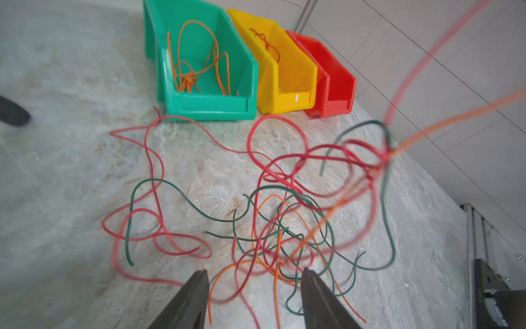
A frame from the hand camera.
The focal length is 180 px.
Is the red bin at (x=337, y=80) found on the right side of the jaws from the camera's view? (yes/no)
yes
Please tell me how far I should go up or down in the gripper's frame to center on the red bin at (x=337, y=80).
7.5 cm up
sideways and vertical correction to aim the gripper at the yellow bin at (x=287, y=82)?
6.6 cm to the right / 7.1 cm up
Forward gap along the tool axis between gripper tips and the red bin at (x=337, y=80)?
around 39.7 cm
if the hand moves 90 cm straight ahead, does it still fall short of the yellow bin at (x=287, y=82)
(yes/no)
no
